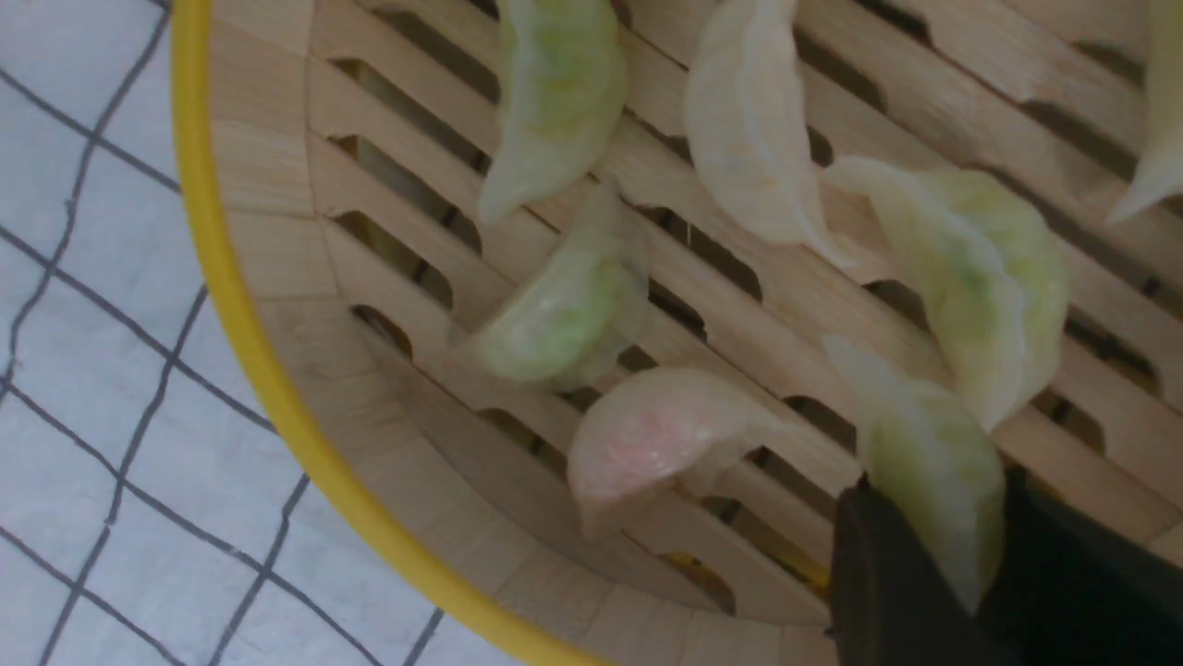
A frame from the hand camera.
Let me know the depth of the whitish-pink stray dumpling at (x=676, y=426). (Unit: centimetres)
Close to 16.6 centimetres.

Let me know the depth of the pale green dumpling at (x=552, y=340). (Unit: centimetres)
Close to 16.9 centimetres.

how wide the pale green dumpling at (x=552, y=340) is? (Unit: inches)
Probably around 1.0 inches.

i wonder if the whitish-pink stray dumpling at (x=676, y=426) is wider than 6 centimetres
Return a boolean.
False

